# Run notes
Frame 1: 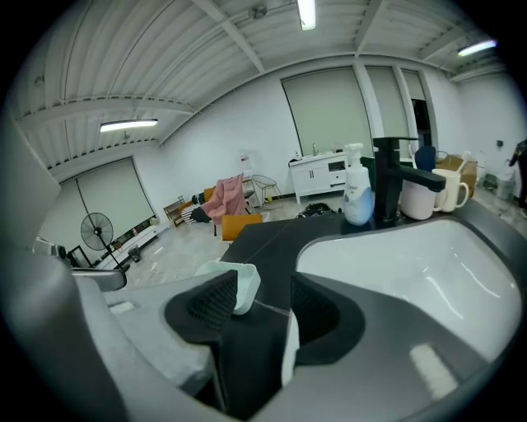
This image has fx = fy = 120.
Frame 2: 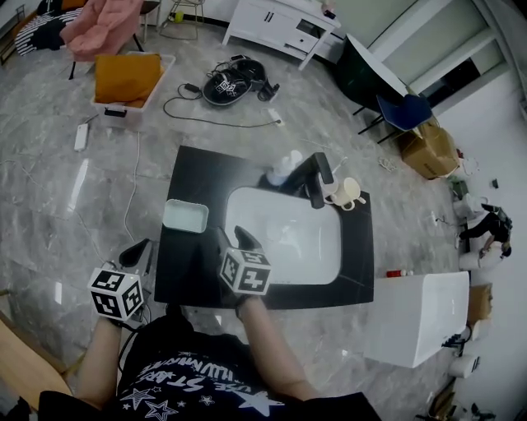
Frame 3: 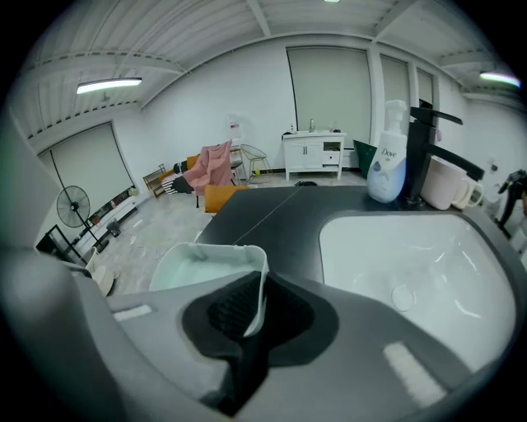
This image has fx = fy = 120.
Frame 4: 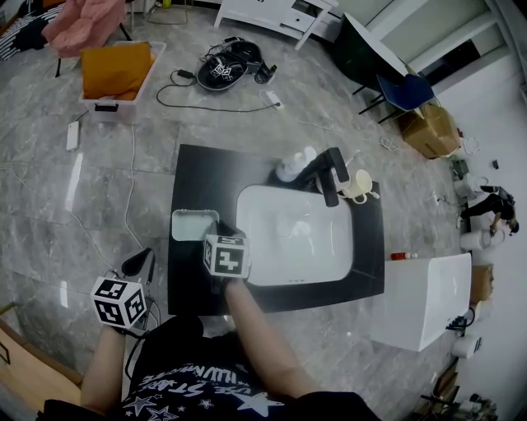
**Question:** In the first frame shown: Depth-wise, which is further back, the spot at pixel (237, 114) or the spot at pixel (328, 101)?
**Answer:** The spot at pixel (237, 114)

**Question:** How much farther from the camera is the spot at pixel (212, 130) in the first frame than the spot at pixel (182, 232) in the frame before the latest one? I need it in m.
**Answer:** 1.16 m

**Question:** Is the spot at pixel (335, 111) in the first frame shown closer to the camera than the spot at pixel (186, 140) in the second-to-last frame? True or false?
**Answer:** True

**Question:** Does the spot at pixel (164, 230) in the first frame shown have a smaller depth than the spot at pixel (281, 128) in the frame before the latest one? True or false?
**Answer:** False

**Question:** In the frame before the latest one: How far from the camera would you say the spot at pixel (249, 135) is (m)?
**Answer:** Approx. 2.32 m

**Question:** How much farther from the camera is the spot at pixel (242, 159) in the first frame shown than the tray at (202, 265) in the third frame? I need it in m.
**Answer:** 2.36 m

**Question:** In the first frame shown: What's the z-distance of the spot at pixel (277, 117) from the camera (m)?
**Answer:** Approx. 2.19 m

